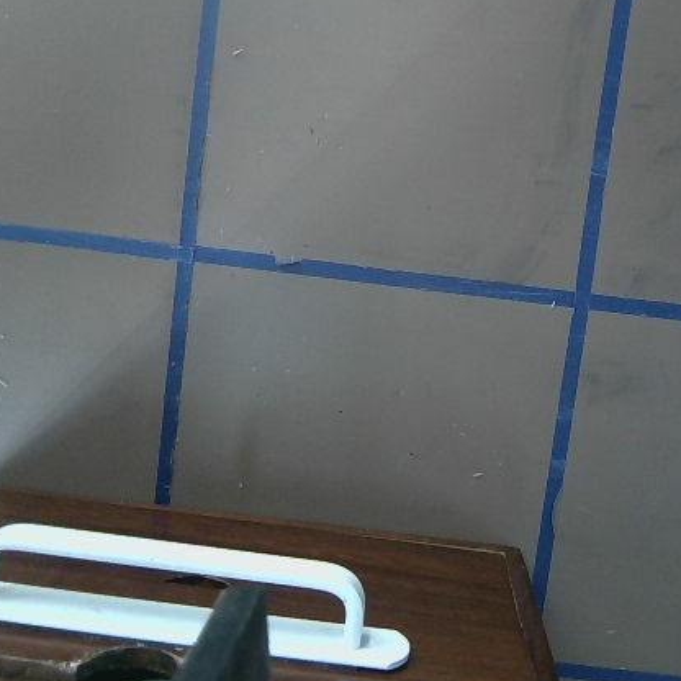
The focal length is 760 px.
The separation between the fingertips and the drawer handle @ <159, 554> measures 0.198m.
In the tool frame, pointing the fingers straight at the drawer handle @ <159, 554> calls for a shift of 0.126m left and 0.052m down.
